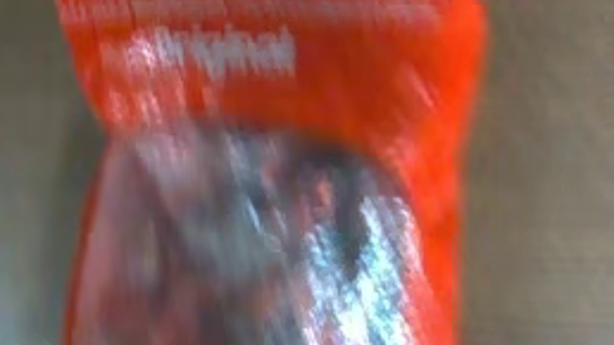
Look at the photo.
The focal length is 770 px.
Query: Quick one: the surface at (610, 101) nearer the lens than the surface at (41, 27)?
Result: Yes.
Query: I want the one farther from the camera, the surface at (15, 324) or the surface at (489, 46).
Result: The surface at (15, 324).
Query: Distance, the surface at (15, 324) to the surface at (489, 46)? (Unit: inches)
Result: About 6.1 inches.
